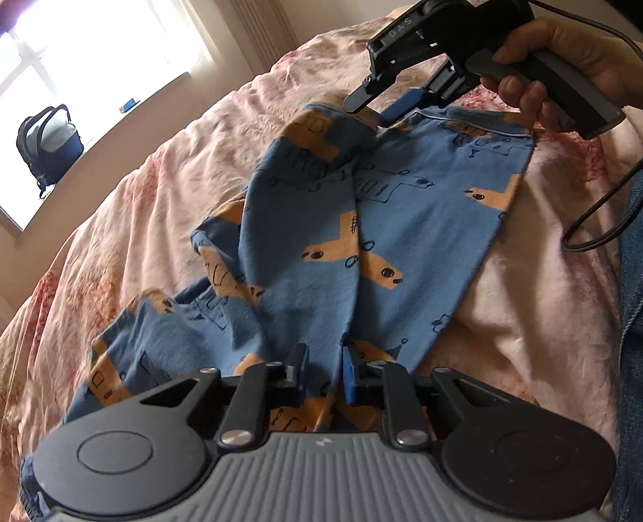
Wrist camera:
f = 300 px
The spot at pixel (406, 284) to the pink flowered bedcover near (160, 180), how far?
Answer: 0.347 m.
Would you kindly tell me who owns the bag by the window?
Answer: The photo can't show who owns it.
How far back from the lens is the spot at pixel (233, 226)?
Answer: 0.226 m.
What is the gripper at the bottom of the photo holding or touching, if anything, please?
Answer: It seems to be touching the blue patterned garment.
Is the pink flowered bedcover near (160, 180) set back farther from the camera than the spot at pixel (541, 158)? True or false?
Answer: True.
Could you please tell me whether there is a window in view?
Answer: Yes, at the upper left.
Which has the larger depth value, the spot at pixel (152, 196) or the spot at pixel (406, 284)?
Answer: The spot at pixel (152, 196).
